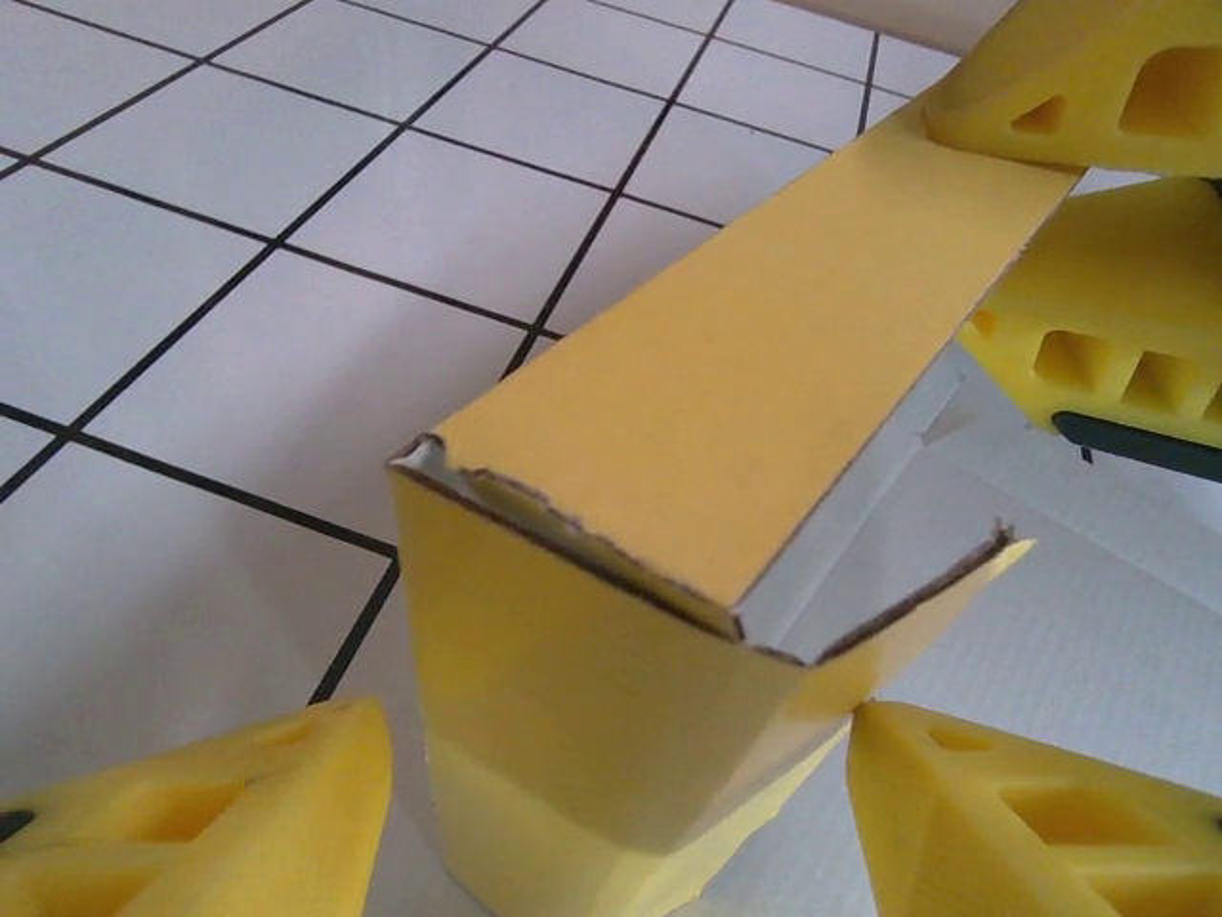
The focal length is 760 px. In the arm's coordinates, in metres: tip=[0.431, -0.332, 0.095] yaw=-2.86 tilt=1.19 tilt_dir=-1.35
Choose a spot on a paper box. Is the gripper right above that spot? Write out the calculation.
Paper box: pixel (617, 533)
Spot straight below the gripper: (618, 737)
Error right in the image ≈ -0.007 m
Error up in the image ≈ -0.003 m
Image right, in the arm's axes = (cos(yaw), sin(yaw)) = (cos(-2.86), sin(-2.86)) = (-0.961, -0.278)
Image up, in the arm's axes = (-sin(yaw), cos(yaw)) = (0.278, -0.961)
Move = error right * image right + error up * image up = -0.007 * (-0.961, -0.278) + (-0.003) * (0.278, -0.961) = (0.006, 0.005) m
Target = tip + move = (0.431, -0.332) + (0.006, 0.005) = (0.437, -0.327) m
Length of the move = sqrt(0.006^2 + 0.005^2) = 0.008 m
Lined up (within 0.02 m)? 0.008 < 0.02, so yes
